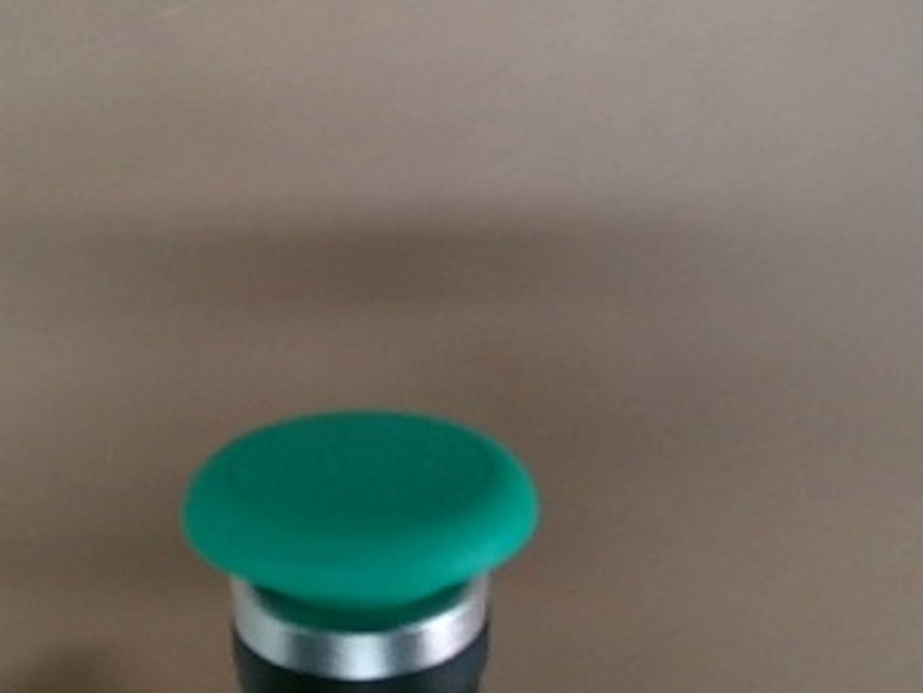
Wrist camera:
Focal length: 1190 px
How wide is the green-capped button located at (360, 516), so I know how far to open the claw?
41 mm
